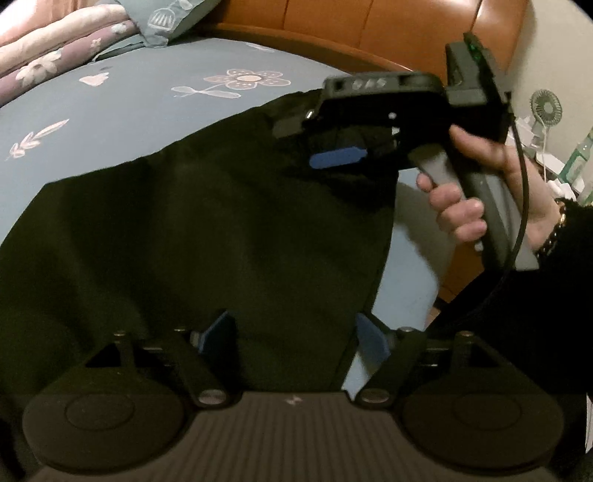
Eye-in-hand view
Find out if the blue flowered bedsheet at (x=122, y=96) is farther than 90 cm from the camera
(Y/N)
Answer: N
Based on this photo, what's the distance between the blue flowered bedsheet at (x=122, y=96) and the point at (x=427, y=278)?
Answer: 53.1 cm
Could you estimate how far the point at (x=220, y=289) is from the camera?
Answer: 16.9 cm
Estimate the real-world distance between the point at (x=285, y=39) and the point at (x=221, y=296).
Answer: 82.0 cm
